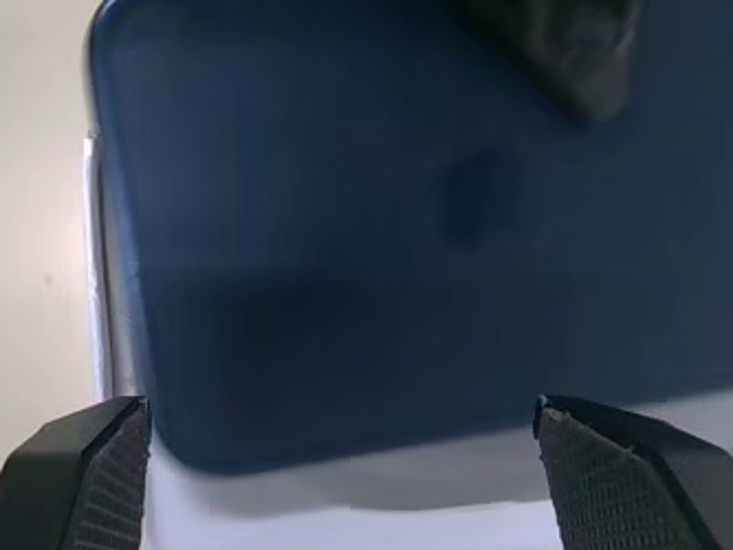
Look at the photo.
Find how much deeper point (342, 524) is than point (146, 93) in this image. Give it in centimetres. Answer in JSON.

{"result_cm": 2.3}

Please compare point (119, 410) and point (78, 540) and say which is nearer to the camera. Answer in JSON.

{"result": "point (78, 540)"}

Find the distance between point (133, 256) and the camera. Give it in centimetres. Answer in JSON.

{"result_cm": 12.9}

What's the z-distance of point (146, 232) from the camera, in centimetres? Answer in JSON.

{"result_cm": 12.8}

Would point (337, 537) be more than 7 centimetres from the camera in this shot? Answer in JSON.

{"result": true}

